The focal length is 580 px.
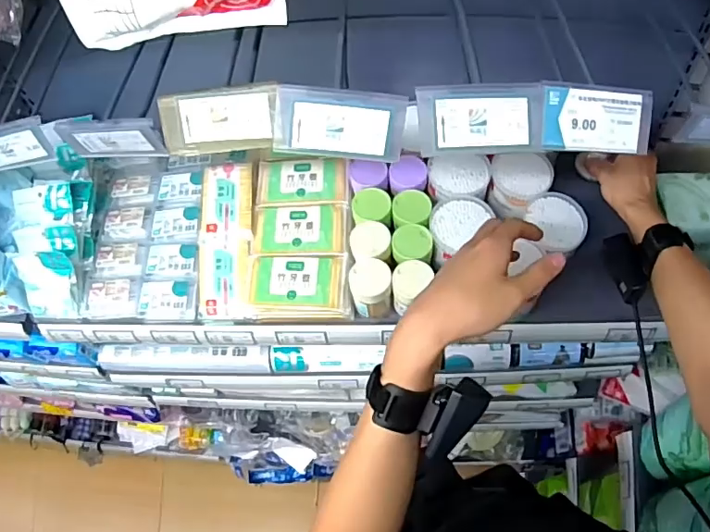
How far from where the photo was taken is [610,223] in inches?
23.51

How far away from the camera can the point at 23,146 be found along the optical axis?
381 millimetres

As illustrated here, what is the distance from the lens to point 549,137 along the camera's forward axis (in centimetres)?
34.4

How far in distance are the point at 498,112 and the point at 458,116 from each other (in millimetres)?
26

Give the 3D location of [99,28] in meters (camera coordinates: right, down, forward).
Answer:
(-0.161, -0.154, 0.317)

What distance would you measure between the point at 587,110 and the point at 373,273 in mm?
339

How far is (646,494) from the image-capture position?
784 mm

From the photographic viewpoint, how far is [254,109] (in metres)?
0.35

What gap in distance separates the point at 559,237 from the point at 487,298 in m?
0.26

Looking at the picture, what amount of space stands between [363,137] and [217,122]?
0.09 m

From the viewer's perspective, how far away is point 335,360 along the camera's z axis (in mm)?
856

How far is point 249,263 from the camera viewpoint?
0.70 m

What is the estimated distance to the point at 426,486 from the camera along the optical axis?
0.59m

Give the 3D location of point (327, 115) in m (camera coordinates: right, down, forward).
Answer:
(-0.017, -0.094, 0.349)

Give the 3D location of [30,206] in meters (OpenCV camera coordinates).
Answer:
(-0.442, -0.087, 0.692)

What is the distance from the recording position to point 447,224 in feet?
2.13

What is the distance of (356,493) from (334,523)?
0.03 m

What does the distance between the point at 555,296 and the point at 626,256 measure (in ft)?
0.39
